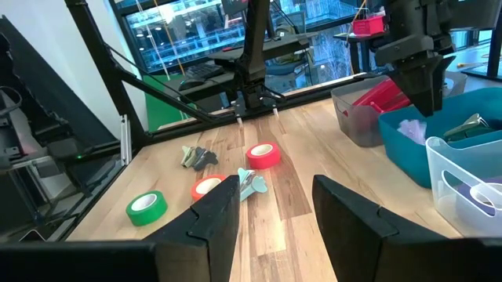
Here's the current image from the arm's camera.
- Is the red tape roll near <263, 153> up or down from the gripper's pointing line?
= Down.
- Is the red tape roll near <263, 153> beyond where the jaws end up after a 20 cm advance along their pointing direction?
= Yes.
